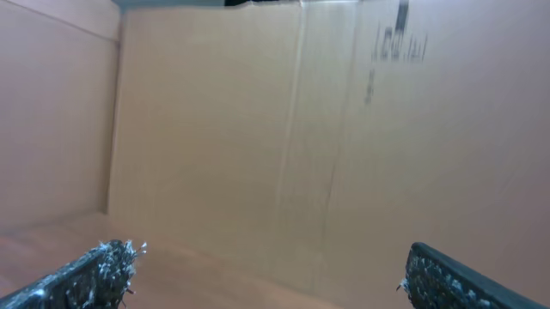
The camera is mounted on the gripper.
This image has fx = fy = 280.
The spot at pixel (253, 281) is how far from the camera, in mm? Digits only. 760
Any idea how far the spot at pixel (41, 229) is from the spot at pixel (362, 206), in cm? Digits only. 99.9
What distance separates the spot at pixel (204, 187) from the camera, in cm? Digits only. 86.1
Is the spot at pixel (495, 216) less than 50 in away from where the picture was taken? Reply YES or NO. YES
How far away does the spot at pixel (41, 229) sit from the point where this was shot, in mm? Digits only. 896
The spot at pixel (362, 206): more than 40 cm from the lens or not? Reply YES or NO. YES
